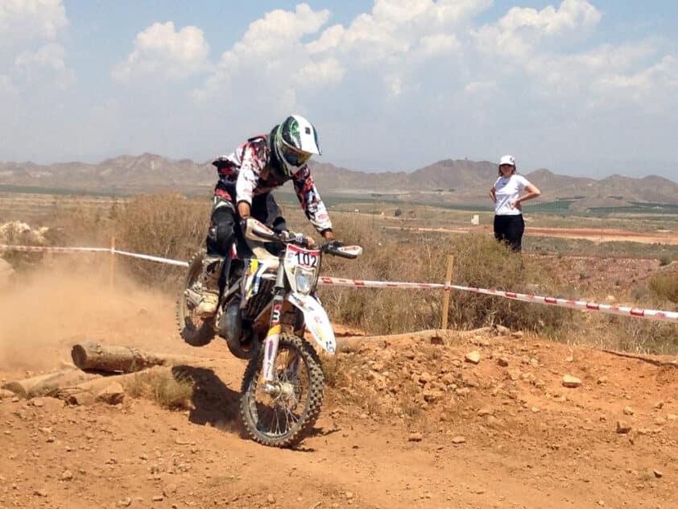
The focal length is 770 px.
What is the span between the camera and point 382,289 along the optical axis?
11.9 meters

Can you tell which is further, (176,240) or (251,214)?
(176,240)

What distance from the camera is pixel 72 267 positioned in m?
14.5

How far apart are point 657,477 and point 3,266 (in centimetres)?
1049

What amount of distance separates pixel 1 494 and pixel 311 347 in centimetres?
227

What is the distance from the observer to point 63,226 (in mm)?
17578

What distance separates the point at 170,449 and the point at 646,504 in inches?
129

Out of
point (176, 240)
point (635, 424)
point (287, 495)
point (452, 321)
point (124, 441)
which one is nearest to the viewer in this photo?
point (287, 495)

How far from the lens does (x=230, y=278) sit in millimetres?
6562

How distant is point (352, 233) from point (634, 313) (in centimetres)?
791

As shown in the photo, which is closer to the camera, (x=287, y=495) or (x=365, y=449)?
(x=287, y=495)

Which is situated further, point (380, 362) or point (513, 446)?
point (380, 362)

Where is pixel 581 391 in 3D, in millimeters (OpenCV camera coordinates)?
(2364, 1337, 7531)

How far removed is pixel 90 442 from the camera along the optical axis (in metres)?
5.48

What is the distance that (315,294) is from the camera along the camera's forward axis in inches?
236

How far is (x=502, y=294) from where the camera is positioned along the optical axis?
9.27m

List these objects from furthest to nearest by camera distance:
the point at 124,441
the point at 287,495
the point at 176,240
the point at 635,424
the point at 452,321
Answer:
the point at 176,240
the point at 452,321
the point at 635,424
the point at 124,441
the point at 287,495

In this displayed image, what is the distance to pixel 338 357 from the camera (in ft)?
25.6

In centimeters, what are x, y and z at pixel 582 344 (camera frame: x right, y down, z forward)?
(283, 104, 900)

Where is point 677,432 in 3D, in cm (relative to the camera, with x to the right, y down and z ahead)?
(279, 146, 638)

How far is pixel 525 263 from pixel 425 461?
19.1 ft

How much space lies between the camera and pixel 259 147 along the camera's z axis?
6273 mm

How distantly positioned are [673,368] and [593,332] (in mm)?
2394
